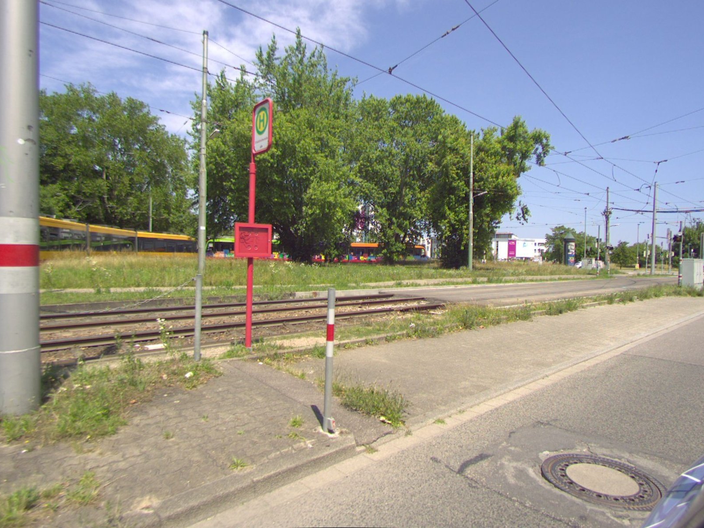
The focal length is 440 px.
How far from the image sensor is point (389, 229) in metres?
42.8

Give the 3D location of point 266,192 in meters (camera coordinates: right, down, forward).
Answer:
(-7.16, -5.72, 36.33)

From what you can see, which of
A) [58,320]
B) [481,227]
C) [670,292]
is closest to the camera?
[58,320]

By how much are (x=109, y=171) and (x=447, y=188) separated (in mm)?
45757

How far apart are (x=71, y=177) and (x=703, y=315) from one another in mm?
72863

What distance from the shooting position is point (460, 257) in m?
38.8

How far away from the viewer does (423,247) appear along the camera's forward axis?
223 feet

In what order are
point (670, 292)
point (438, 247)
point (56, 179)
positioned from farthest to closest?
point (56, 179) → point (438, 247) → point (670, 292)

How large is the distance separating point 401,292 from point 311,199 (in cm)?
2187

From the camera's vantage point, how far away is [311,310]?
1188 cm

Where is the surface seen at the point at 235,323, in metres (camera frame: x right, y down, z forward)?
(-2.32, 1.13, 8.67)

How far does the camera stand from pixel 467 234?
3613cm

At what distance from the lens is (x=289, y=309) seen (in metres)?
11.5

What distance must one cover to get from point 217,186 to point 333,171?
1113cm

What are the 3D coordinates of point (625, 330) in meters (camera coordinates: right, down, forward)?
(5.92, 1.39, 9.59)

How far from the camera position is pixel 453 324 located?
8436mm

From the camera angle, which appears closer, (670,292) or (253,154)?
(253,154)

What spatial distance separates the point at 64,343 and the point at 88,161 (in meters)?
57.7

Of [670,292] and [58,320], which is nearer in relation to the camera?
[58,320]

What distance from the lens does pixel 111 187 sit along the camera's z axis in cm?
5827

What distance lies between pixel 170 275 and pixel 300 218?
2084cm

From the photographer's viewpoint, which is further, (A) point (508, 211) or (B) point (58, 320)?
(A) point (508, 211)

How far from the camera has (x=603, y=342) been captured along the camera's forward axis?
813 cm
